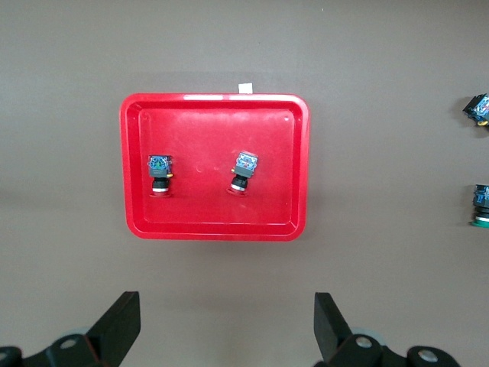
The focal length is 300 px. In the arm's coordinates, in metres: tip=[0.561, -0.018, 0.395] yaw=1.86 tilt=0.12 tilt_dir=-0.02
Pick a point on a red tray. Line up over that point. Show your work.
Red tray: at (202, 130)
Spot straight below the gripper: (248, 179)
Offset right in the image: about -0.082 m
Offset up in the image: about 0.088 m
Image right, in the arm's axes = (cos(yaw), sin(yaw)) = (cos(1.86), sin(1.86)) = (-0.285, 0.958)
Image up, in the arm's axes = (-sin(yaw), cos(yaw)) = (-0.958, -0.285)
Move = offset right * image right + offset up * image up = -0.082 * (-0.285, 0.958) + 0.088 * (-0.958, -0.285) = (-0.061, -0.104) m
Goal = tip + move = (0.561, -0.018) + (-0.061, -0.104) = (0.500, -0.122) m
Length of the move = sqrt((-0.061)^2 + (-0.104)^2) = 0.121 m
Lined up already (within 0.02 m)? 0.121 >= 0.02, so no
